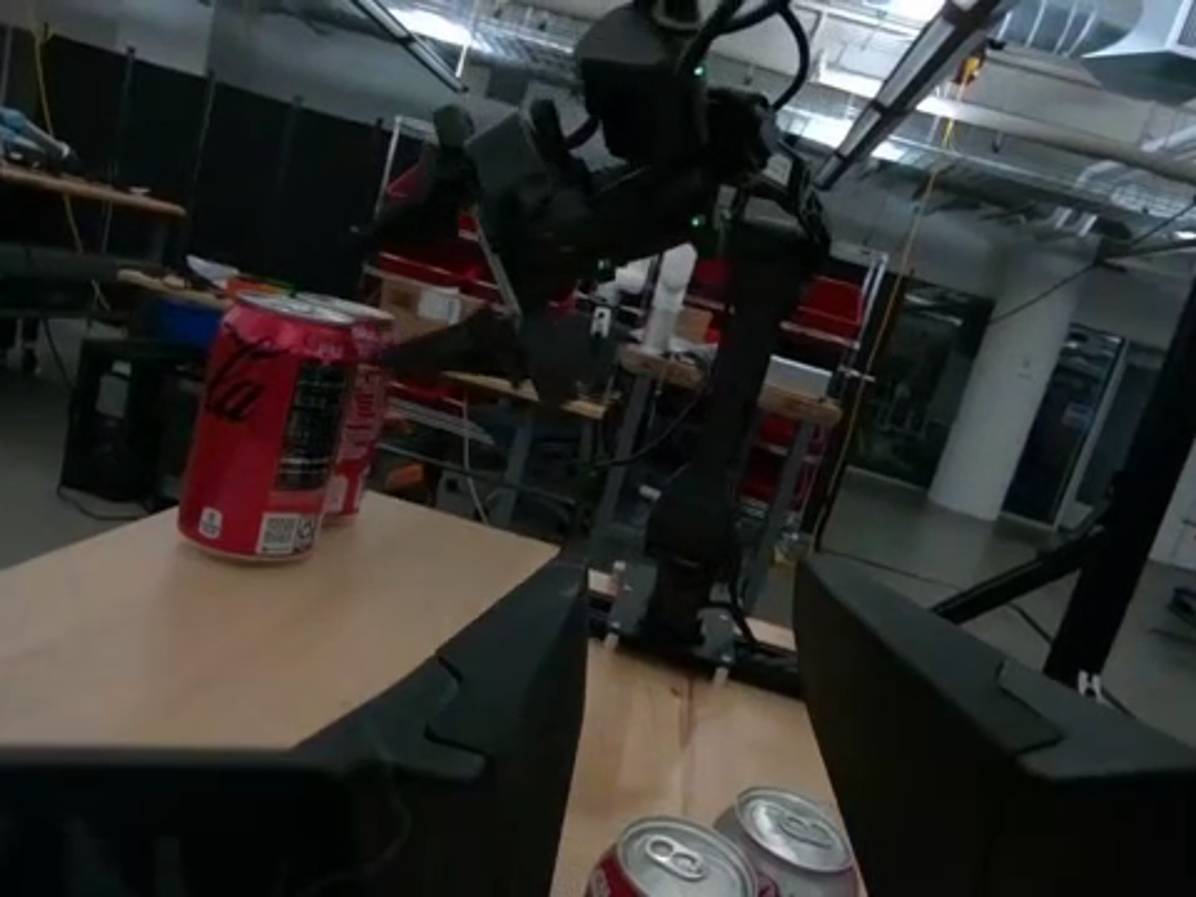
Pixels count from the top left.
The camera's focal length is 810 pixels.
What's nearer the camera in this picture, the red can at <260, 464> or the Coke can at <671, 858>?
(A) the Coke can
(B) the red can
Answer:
A
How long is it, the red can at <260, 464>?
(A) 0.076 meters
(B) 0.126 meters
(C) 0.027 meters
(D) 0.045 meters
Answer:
B
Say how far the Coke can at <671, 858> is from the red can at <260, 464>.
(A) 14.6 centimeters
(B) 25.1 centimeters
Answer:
B
